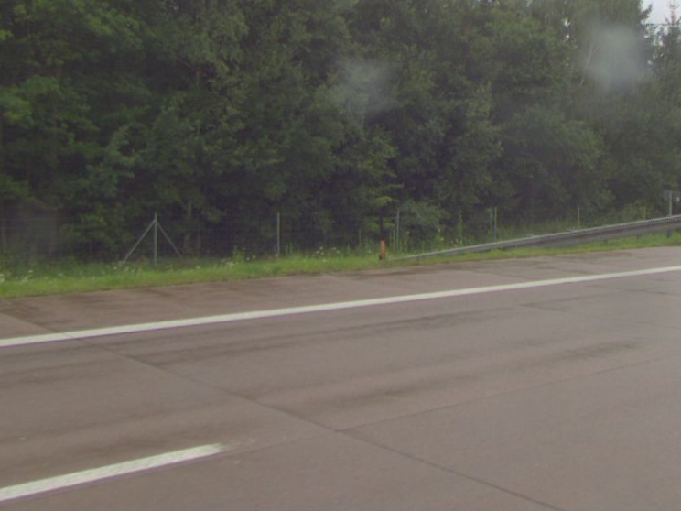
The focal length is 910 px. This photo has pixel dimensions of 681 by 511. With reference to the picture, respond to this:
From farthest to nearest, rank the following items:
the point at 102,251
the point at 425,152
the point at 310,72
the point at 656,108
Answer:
the point at 656,108 → the point at 425,152 → the point at 310,72 → the point at 102,251

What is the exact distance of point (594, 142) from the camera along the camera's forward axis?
3908 centimetres

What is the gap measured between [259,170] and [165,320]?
19.4 m

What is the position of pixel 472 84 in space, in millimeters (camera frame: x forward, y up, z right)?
(37582, 6889, 5549)

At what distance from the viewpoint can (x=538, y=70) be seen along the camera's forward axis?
38.8 meters

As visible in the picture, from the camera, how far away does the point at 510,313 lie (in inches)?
387

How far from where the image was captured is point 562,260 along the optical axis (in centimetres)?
1611

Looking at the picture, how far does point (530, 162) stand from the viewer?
41.4 meters

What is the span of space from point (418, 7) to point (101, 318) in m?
31.6

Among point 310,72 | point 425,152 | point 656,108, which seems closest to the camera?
point 310,72

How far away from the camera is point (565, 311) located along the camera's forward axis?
32.6 ft

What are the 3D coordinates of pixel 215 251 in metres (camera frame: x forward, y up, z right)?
(32.05, 0.17, -4.38)

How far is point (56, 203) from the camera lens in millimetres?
26885

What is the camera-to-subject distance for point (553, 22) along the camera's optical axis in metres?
45.3

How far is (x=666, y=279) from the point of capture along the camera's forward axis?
13.1 meters

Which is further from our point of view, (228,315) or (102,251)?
(102,251)

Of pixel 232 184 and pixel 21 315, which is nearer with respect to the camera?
pixel 21 315

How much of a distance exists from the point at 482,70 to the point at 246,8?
12087mm

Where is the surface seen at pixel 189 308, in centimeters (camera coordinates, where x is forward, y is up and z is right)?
(1027, -56, -169)

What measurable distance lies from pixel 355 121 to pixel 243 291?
60.7 feet

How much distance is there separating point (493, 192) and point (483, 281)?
26375 millimetres

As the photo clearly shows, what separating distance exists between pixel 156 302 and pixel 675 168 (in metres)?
41.0

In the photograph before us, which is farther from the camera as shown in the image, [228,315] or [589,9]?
[589,9]
